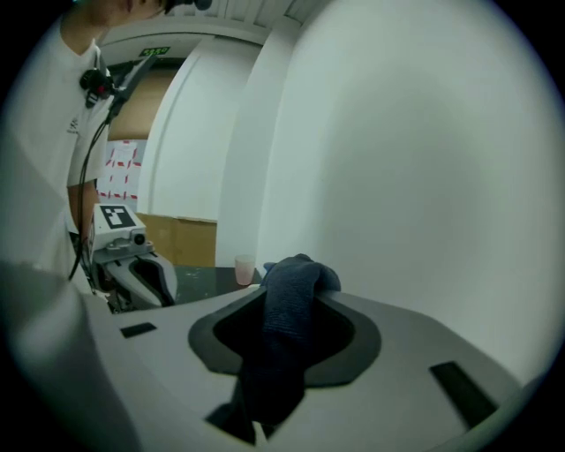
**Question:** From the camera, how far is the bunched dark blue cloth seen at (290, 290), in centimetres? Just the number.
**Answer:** 8.4

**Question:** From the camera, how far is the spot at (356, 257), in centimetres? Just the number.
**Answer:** 17.1

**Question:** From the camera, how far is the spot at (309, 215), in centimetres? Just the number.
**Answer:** 28.7

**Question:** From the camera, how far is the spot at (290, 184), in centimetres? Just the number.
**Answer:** 38.4

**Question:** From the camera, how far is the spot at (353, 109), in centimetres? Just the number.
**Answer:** 18.2

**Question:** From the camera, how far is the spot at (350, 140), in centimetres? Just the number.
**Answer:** 19.2

